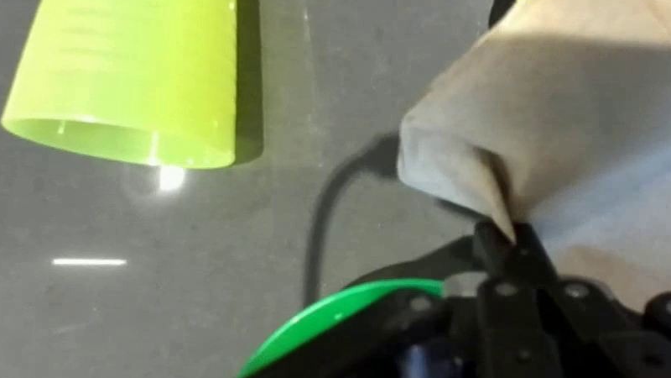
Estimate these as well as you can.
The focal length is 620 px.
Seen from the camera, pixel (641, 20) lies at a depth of 0.144 m.
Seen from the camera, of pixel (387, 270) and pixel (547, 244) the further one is pixel (387, 270).
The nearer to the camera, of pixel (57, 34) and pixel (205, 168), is pixel (57, 34).
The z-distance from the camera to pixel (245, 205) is 0.259 m.
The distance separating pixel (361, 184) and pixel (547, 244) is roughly 0.085 m.
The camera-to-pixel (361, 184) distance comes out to 0.238 m.
